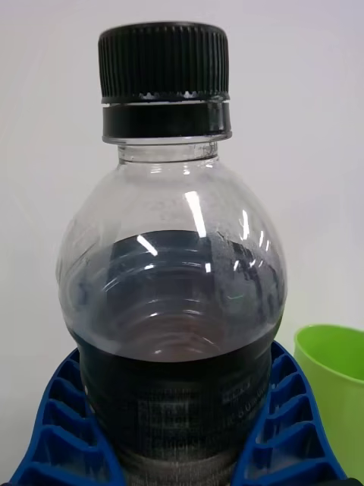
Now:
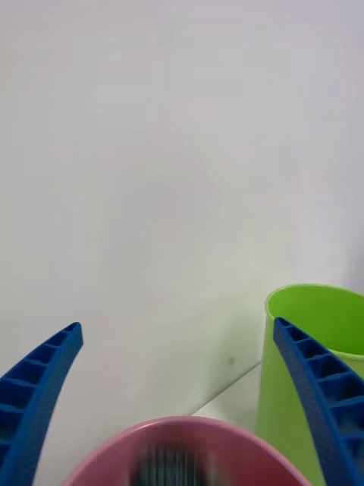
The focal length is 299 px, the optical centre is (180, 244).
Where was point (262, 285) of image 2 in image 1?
[293, 322]
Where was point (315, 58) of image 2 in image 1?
[348, 135]
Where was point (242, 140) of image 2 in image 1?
[282, 199]
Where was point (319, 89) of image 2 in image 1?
[351, 158]
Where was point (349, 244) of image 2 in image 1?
out of view
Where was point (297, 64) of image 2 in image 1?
[332, 141]
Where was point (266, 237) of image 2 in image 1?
[299, 279]
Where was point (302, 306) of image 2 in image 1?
[329, 343]
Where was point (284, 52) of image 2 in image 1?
[321, 132]
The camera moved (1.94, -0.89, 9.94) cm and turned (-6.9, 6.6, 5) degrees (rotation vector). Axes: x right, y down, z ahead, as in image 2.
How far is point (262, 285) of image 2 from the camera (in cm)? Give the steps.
Match in image 1: (293, 322)
Lens distortion: small
Without the rotation = (293, 322) rotated by (6.9, -6.6, -5) degrees = (258, 274)
Disparity in y = 274 − 285 = -11 px
Pixels from centre = 274 − 244 = 30 px
Depth = (focal length × move down − pixels from centre × move ahead) ÷ disparity = (299 × (-0.89) − 30 × 9.94) ÷ (-11) = (-266.11 − 298.2) ÷ (-11) = -564.31 ÷ (-11) = 51.3 cm
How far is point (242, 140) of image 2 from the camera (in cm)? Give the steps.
Match in image 1: (282, 199)
Lens distortion: small
Without the rotation = (282, 199) rotated by (6.9, -6.6, -5) degrees = (241, 156)
Disparity in y = 156 − 140 = 16 px
Pixels from centre = 156 − 244 = -88 px
Depth = (focal length × move down − pixels from centre × move ahead) ÷ disparity = (299 × (-0.89) − (-88) × 9.94) ÷ 16 = (-266.11 − (-874.72)) ÷ 16 = 608.61 ÷ 16 = 38.0 cm
